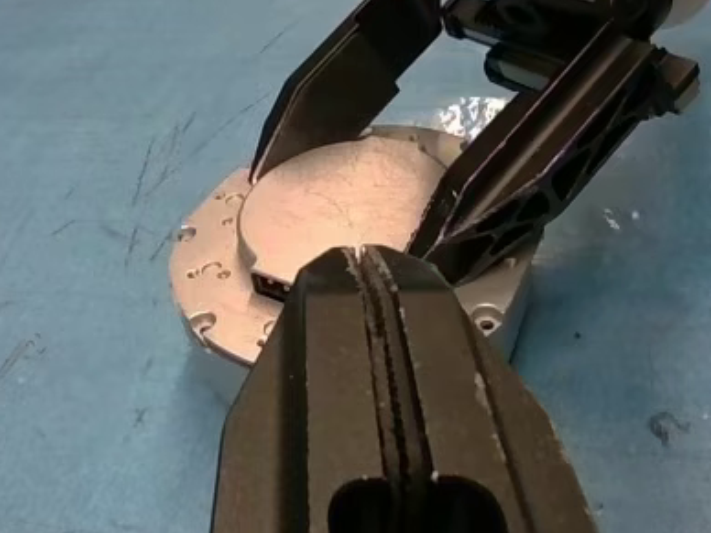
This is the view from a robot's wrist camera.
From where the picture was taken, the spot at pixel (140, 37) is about 34.6 cm away.
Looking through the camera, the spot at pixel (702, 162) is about 23.7 cm away.
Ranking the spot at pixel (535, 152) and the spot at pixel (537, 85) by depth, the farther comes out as the spot at pixel (537, 85).
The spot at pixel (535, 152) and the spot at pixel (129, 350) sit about 12.9 cm from each other.
